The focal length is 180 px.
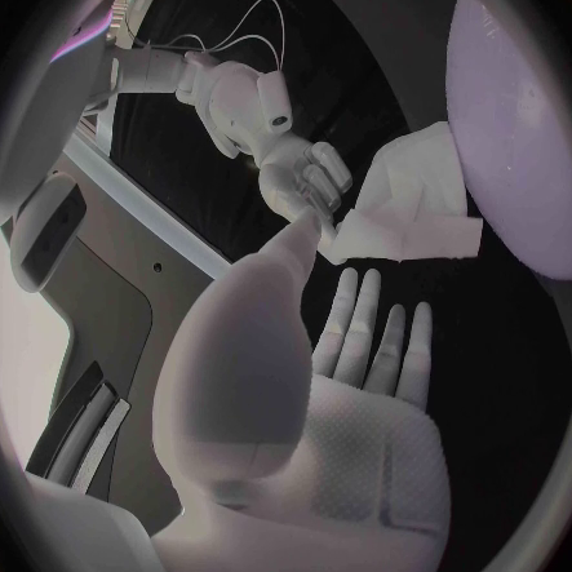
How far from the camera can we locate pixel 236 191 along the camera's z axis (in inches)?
47.61

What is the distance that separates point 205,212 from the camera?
1.39 meters

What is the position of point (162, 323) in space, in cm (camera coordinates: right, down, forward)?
(-97.5, 22.9, 116.7)

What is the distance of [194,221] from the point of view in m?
1.49

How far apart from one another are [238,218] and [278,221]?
1.128 feet

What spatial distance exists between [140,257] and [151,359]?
667 millimetres

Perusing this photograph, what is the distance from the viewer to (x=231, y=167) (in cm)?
108.2

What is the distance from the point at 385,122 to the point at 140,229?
191.3 cm

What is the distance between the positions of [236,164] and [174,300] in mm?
976

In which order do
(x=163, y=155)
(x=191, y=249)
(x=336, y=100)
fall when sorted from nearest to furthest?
(x=336, y=100) < (x=163, y=155) < (x=191, y=249)

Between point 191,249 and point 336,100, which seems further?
point 191,249

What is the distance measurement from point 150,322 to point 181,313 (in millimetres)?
264

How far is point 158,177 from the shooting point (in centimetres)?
117.7

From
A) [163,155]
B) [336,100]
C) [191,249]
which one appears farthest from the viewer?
[191,249]

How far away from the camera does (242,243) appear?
1573 mm

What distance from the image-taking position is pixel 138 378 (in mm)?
946

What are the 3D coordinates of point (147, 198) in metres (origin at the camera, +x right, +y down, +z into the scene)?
(-1.304, -0.670, 1.283)

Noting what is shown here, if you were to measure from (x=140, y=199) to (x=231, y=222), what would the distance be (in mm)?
944

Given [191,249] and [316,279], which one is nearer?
[316,279]

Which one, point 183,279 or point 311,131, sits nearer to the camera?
point 311,131

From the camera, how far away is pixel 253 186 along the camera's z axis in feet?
3.81

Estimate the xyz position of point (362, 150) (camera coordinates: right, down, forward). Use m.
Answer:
(0.453, -0.658, 0.880)

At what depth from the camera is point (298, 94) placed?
745 millimetres
